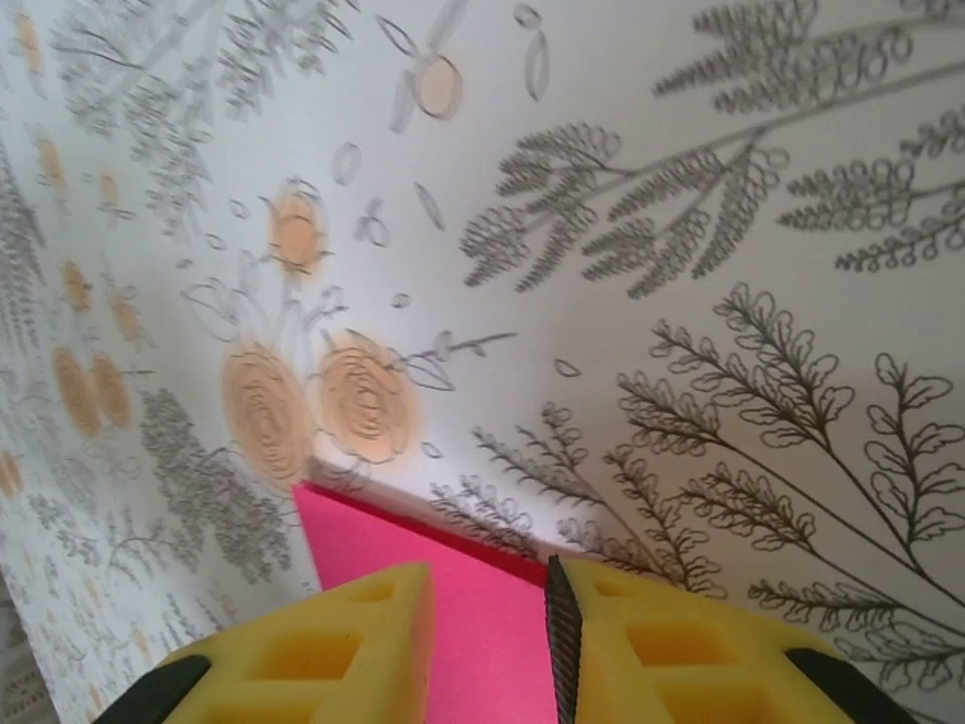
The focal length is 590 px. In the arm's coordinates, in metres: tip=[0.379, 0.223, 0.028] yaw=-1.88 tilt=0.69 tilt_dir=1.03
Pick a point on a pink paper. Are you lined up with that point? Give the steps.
Pink paper: pixel (490, 655)
Where the gripper would land if it went straight down: (546, 542)
Offset right in the image ≈ -0.014 m
Offset up in the image ≈ -0.033 m
Image right, in the arm's axes = (cos(yaw), sin(yaw)) = (cos(-1.88), sin(-1.88)) = (-0.304, -0.953)
Image up, in the arm's axes = (-sin(yaw), cos(yaw)) = (0.953, -0.304)
Move = offset right × image right + offset up × image up = -0.014 × (-0.304, -0.953) + (-0.033) × (0.953, -0.304) = (-0.027, 0.023) m
New position = tip + move = (0.379, 0.223) + (-0.027, 0.023) = (0.352, 0.246) m
Length of the move = √((-0.027)² + 0.023²) = 0.035 m
Lined up (within 0.02 m)? 0.035 ≥ 0.02, so no
